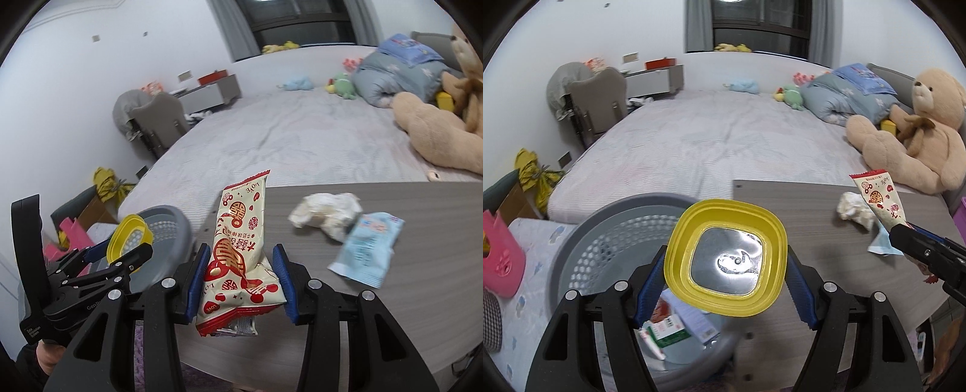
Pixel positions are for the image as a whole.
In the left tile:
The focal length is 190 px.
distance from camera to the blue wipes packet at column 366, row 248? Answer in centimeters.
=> Maybe 15.7cm.
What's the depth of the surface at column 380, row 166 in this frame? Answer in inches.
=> Estimated at 16.6in.
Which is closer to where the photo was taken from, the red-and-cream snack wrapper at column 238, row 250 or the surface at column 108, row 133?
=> The red-and-cream snack wrapper at column 238, row 250.
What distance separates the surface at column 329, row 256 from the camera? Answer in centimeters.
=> The surface at column 329, row 256 sits about 20.7cm away.
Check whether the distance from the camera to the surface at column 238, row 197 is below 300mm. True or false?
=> true
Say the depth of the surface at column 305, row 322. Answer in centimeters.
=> Approximately 6.4cm.
